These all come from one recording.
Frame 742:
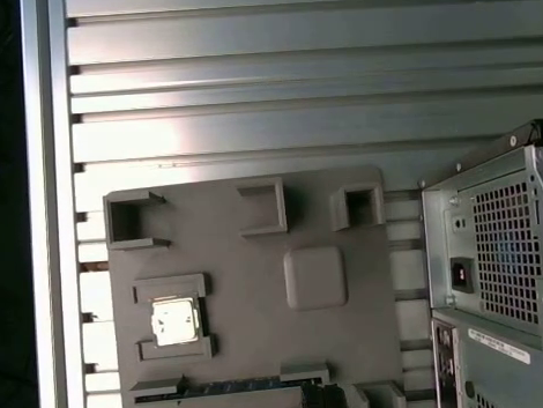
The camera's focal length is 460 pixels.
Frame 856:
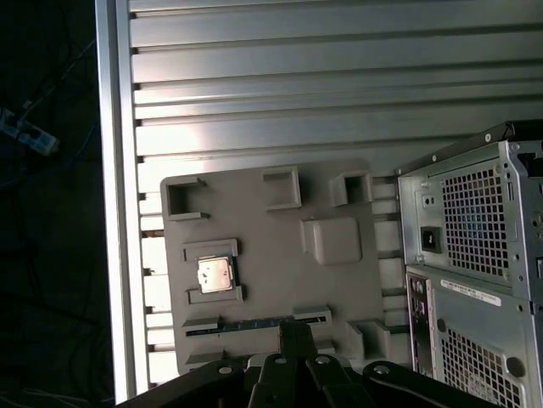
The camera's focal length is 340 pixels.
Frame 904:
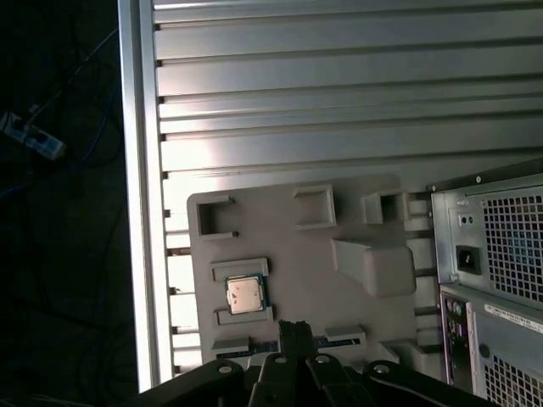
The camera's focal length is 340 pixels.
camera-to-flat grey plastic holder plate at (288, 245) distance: 33.9 centimeters
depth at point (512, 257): 25.5 centimeters
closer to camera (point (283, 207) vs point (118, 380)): Point (283, 207)
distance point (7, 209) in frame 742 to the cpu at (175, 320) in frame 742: 106.1 centimeters
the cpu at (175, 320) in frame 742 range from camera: 33.9 centimeters
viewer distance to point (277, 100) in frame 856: 36.2 centimeters
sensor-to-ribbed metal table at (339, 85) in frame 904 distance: 35.4 centimeters
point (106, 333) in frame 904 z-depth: 113.4 centimeters
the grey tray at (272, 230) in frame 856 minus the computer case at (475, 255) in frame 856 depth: 9.8 centimeters
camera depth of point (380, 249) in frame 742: 35.3 centimeters
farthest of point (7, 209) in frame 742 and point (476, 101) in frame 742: Point (7, 209) in frame 742
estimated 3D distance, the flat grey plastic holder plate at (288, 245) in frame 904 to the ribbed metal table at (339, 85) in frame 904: 17.8 centimeters
